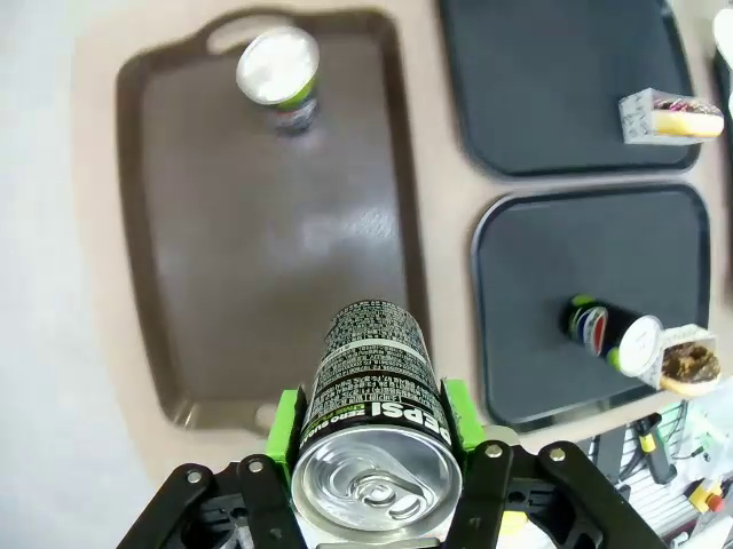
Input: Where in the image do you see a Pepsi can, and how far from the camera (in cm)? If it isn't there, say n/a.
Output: (x=373, y=388), 14 centimetres
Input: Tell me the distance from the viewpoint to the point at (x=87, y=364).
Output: about 41 centimetres
